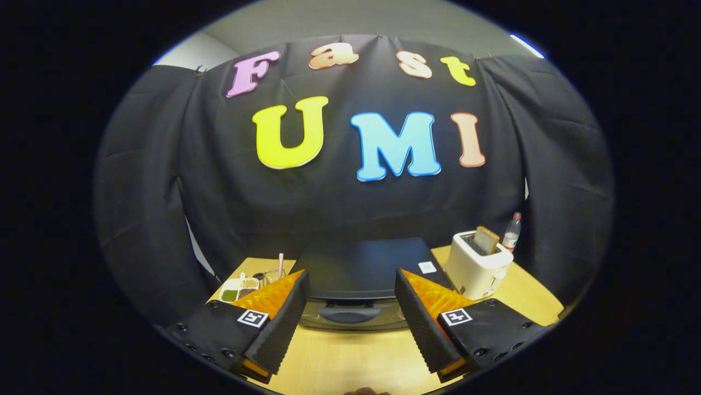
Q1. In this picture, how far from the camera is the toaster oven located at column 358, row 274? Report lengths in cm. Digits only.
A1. 33.6

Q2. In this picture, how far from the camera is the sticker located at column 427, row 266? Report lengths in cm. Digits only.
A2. 33.8

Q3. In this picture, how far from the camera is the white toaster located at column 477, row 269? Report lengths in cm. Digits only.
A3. 33.8

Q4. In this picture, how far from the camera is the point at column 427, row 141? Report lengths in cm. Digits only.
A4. 69.2

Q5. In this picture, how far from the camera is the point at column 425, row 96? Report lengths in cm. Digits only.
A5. 64.2

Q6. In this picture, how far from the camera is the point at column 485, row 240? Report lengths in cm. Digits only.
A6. 39.2

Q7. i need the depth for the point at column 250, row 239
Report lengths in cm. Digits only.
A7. 74.4

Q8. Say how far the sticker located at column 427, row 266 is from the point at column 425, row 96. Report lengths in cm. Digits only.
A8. 80.2

